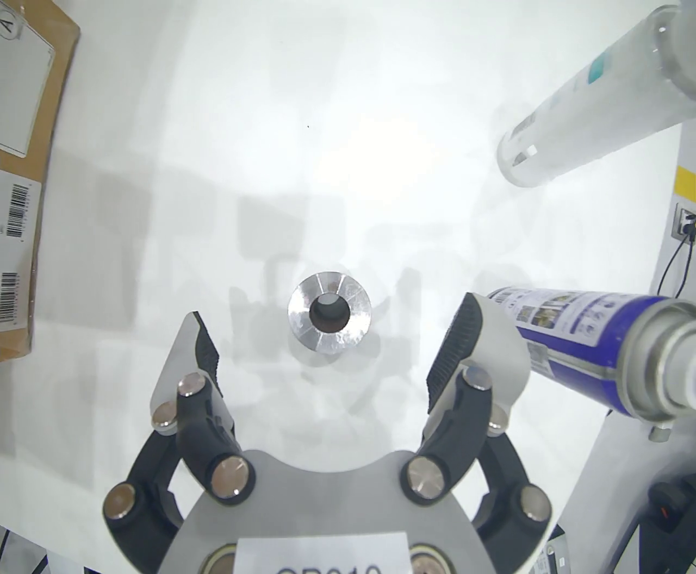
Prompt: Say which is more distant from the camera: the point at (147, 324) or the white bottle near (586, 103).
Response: point at (147, 324)

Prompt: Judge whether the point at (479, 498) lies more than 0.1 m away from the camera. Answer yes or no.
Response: Yes

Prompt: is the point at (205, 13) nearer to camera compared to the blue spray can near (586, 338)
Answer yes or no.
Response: No

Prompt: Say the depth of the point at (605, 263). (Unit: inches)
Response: 6.6

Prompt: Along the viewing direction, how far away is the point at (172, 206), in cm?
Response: 16.6

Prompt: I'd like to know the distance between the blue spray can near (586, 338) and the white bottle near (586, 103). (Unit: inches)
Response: 3.8

